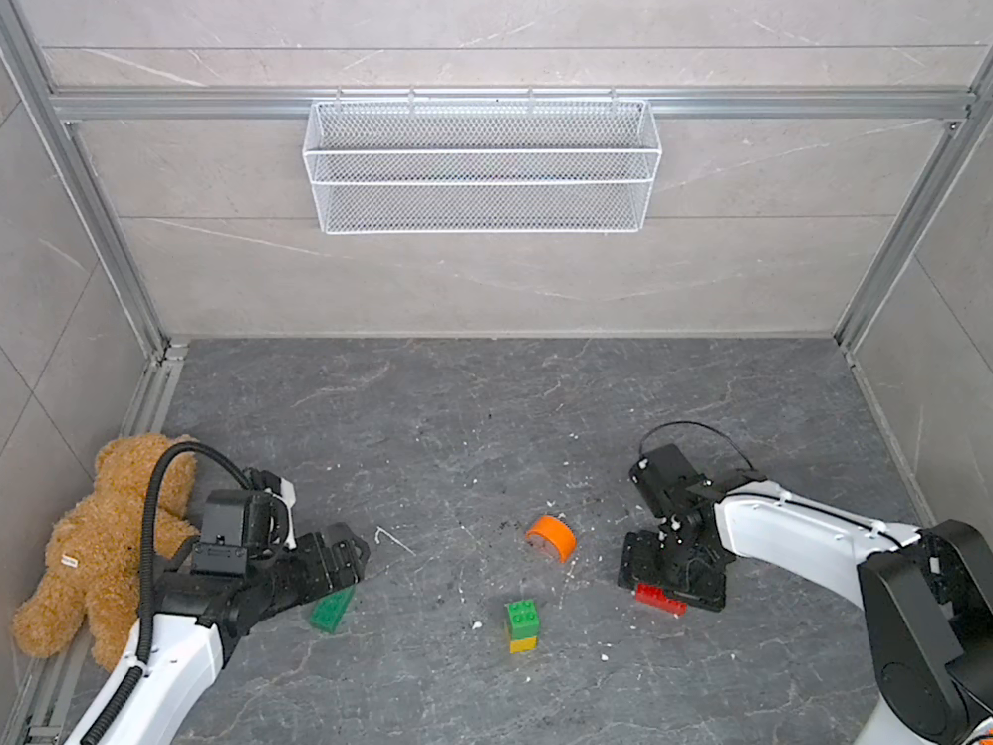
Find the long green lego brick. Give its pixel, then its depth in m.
(328, 613), 0.908 m
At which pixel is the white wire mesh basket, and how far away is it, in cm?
(369, 178), 95.5 cm
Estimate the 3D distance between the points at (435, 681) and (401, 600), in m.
0.11
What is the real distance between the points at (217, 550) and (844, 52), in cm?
93.1
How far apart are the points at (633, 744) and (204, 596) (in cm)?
52.0
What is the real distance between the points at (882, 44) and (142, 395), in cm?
119.5
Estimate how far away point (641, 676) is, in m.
0.88
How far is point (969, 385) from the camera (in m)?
0.98
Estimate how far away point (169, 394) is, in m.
1.17
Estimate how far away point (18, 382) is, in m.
0.91
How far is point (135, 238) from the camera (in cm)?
112.0
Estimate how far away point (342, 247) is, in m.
1.13
